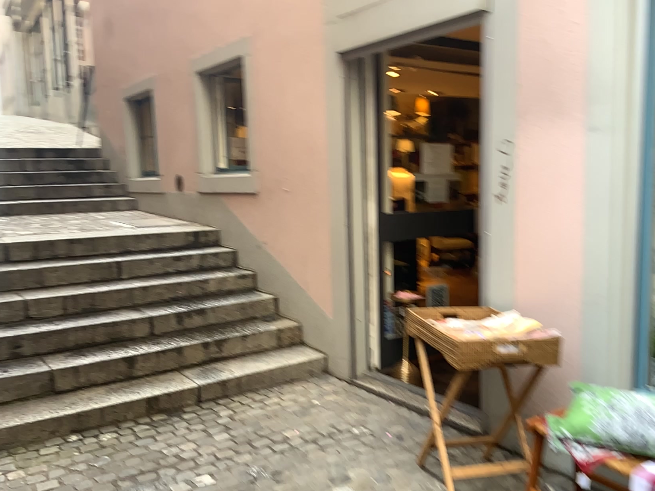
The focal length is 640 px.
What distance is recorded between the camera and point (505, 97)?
3086 millimetres

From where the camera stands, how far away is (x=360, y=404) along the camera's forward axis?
395 cm

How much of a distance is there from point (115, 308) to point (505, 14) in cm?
327

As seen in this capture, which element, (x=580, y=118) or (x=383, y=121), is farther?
(x=383, y=121)

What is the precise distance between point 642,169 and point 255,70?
122 inches

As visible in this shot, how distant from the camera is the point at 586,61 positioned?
107 inches

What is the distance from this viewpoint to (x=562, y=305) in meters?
2.90

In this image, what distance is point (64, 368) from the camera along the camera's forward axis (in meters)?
3.95

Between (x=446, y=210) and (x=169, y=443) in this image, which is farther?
(x=446, y=210)

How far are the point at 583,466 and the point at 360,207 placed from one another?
233 cm

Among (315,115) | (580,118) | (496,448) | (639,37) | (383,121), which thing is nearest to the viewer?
(639,37)

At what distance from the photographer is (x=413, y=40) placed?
3604mm

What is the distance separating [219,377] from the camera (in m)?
4.03

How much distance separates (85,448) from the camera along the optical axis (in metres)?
3.31

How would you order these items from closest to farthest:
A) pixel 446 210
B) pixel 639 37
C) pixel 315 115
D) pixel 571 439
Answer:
pixel 571 439 < pixel 639 37 < pixel 315 115 < pixel 446 210

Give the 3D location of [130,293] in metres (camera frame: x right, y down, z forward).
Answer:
(-1.46, 0.36, 4.74)

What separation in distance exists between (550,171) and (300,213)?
7.07 ft

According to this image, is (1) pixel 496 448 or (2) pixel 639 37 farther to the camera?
(1) pixel 496 448

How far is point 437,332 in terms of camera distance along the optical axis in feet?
8.64

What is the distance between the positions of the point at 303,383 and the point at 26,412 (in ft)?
5.59

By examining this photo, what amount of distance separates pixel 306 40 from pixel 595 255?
8.65ft

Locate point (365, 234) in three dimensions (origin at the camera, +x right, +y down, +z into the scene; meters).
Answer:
(0.25, -0.07, 4.19)

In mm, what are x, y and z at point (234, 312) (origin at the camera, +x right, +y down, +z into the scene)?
(-696, 499, 4779)
